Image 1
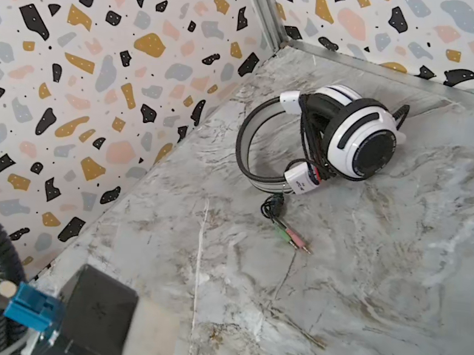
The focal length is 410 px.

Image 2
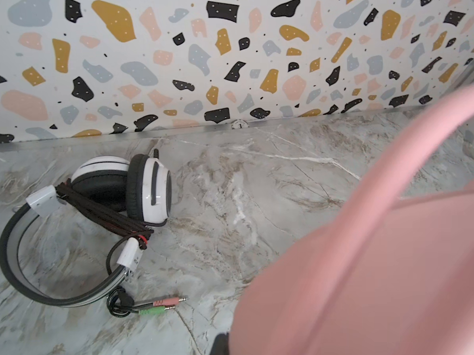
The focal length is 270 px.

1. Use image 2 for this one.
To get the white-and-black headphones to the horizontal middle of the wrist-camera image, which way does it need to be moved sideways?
right
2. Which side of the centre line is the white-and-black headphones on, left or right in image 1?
right
